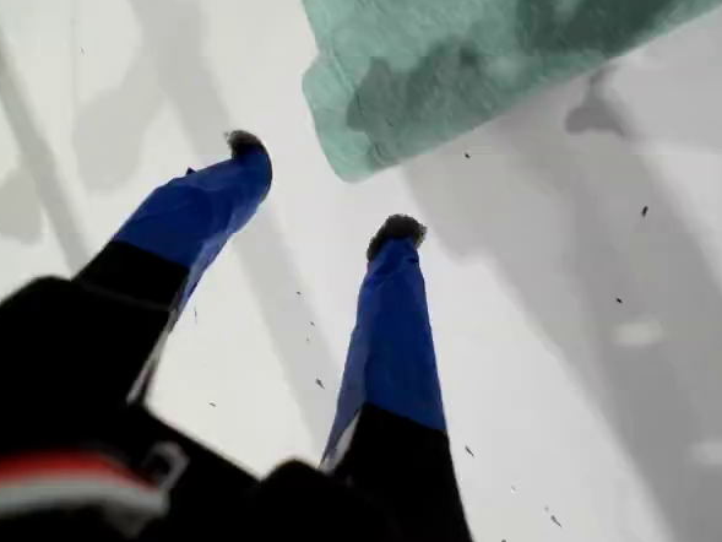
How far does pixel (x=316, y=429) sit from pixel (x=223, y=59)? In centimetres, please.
16.4 cm
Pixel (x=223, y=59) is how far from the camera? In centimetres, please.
23.0 cm
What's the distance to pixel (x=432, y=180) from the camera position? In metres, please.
0.191 m
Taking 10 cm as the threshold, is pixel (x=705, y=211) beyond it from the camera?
yep
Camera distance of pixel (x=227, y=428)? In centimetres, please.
32.7 cm
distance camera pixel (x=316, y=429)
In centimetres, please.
27.8 cm
